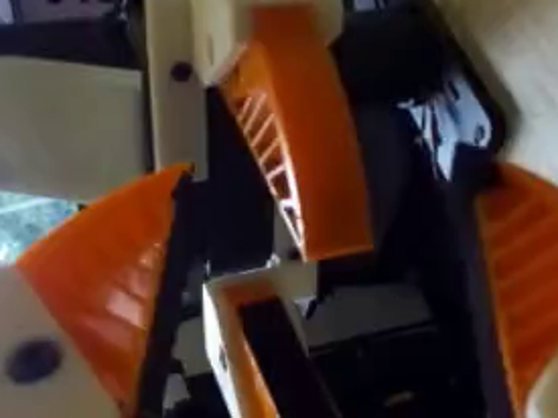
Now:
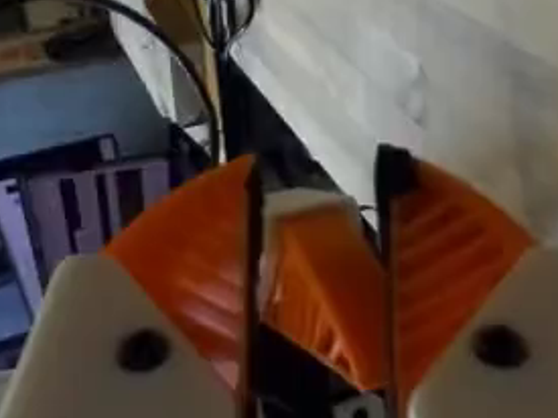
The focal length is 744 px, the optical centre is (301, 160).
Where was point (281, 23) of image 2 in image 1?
out of view
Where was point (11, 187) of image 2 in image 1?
out of view
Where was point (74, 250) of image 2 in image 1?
out of view
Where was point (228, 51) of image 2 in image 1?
out of view
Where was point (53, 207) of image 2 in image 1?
out of view
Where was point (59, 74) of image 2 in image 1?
out of view
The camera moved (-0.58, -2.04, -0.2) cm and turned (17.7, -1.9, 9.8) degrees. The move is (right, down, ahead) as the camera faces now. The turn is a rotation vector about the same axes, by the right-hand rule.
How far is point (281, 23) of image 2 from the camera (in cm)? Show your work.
In image 1: out of view, so can't triangulate
Depth ~ 70.2 cm
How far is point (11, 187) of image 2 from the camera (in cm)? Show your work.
In image 1: out of view, so can't triangulate
Depth ~ 178.2 cm
